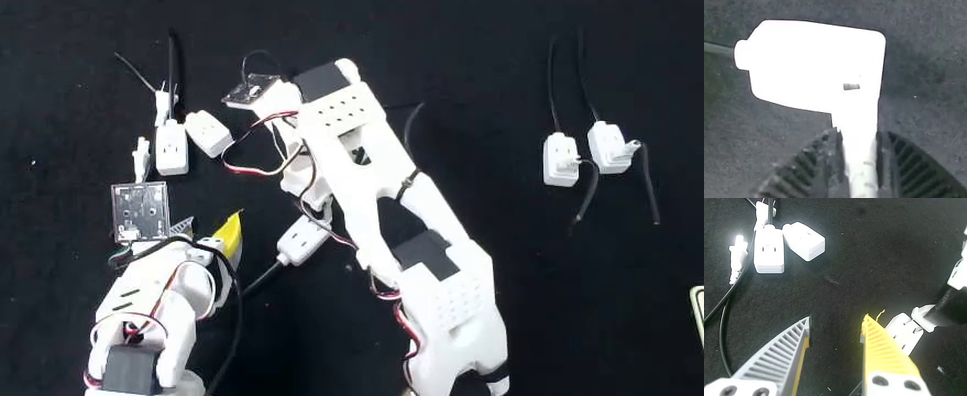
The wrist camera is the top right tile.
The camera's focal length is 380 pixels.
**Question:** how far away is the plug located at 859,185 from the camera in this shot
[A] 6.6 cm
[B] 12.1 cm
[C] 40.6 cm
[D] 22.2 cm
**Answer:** B

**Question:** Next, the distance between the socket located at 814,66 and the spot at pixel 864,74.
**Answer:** 1.9 cm

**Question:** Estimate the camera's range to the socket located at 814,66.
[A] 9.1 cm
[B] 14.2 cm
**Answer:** B

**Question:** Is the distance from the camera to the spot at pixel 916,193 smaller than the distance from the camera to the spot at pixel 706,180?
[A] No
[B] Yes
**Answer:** B

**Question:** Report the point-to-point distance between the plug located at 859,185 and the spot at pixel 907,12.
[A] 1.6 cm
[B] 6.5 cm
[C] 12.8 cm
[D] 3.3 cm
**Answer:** B

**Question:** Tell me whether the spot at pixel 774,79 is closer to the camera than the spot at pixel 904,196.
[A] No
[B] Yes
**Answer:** A

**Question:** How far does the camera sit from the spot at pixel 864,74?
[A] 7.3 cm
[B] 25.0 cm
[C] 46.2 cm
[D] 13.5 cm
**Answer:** D

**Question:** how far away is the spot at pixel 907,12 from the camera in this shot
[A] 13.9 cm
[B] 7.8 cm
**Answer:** A

